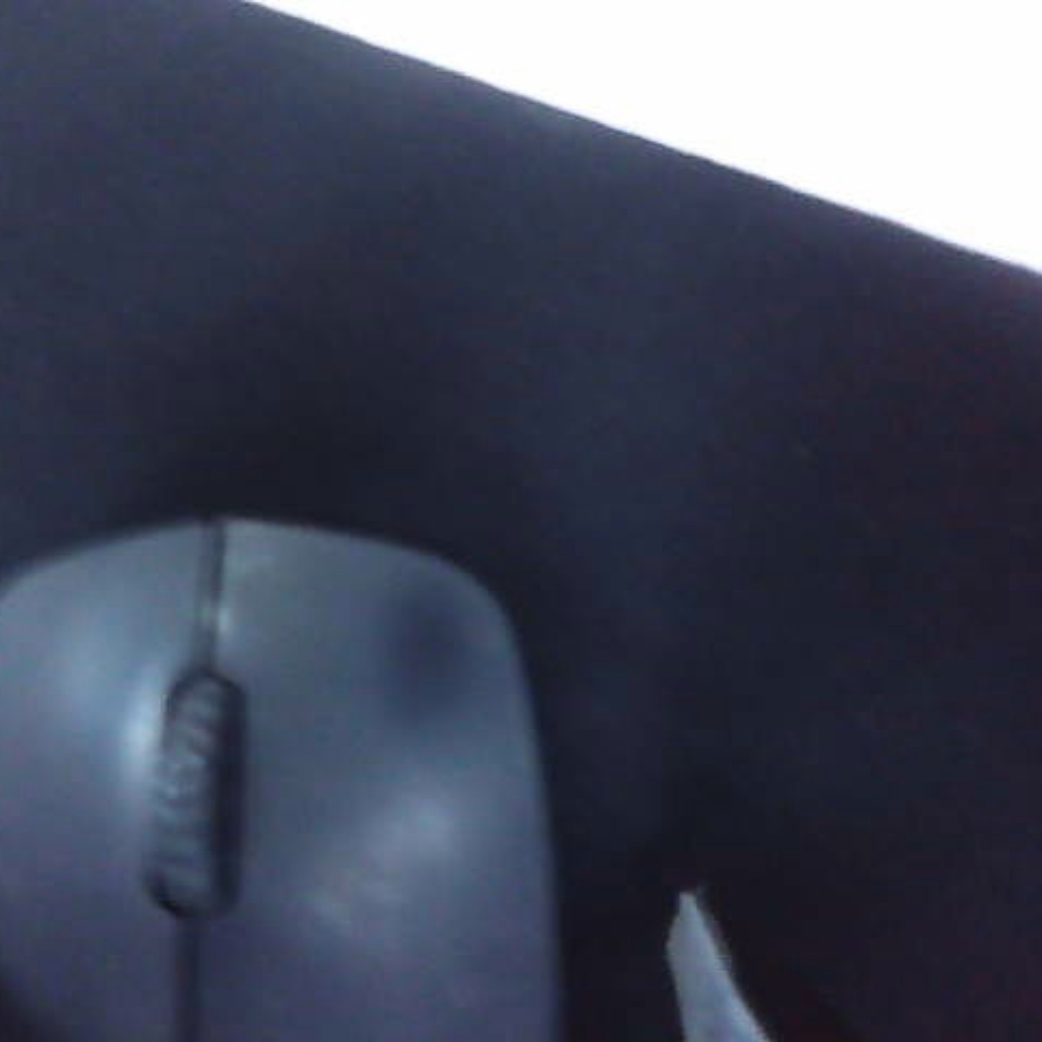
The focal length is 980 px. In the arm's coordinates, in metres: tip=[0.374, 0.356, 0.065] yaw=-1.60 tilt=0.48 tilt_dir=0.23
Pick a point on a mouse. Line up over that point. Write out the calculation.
Mouse: at (244, 782)
Spot straight below the gripper: (304, 902)
Offset right in the image ~ -0.004 m
Offset up in the image ~ 0.013 m
Image right, in the arm's axes = (cos(yaw), sin(yaw)) = (cos(-1.60), sin(-1.60)) = (-0.029, -1.000)
Image up, in the arm's axes = (-sin(yaw), cos(yaw)) = (1.000, -0.029)
Move = offset right * image right + offset up * image up = -0.004 * (-0.029, -1.000) + 0.013 * (1.000, -0.029) = (0.013, 0.004) m
Goal = tip + move = (0.374, 0.356) + (0.013, 0.004) = (0.387, 0.360) m
Distance to move = sqrt(0.013**2 + 0.004**2) = 0.014 m
Already lined up (within 0.02 m)? 0.014 < 0.02, so yes
